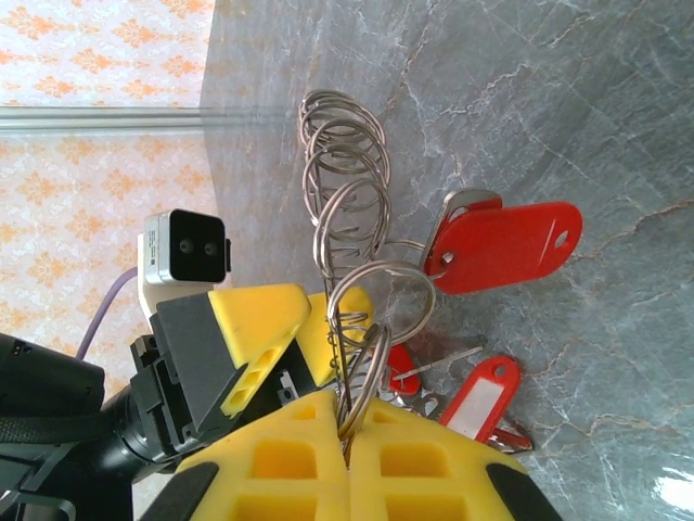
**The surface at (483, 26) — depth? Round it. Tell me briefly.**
I'd say 16 centimetres.

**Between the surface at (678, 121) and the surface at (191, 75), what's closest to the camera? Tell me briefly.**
It looks like the surface at (678, 121) is nearer.

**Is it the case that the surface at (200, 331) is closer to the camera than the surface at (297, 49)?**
Yes

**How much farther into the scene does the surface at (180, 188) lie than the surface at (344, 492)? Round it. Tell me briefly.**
Looks like 75 centimetres.

